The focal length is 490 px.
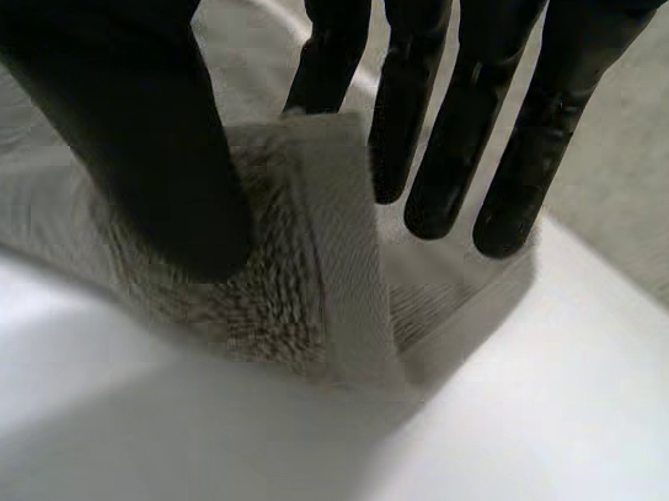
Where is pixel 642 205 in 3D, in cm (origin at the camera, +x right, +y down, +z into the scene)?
(33.2, -4.8, 51.3)

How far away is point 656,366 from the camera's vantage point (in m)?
0.346

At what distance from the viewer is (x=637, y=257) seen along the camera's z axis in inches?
20.59

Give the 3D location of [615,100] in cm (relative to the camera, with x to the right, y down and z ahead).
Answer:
(30.0, -16.1, 51.2)

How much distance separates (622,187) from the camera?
0.521m

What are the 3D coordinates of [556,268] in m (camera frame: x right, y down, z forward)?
(0.192, 0.016, 0.414)

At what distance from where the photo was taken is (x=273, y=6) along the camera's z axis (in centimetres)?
69.5

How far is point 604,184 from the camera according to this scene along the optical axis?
20.88 inches

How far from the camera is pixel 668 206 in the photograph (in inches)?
19.71

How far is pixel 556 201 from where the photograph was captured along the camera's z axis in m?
0.560

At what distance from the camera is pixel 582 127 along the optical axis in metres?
0.532

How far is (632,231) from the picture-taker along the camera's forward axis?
0.522 m
